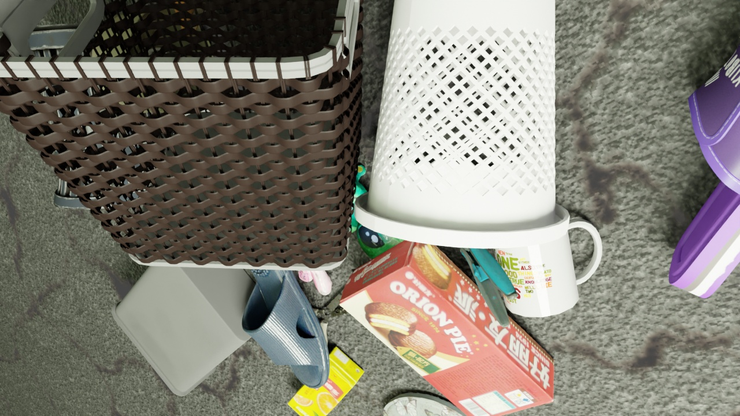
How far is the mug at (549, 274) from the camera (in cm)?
54.3
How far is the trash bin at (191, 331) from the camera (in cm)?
84.7
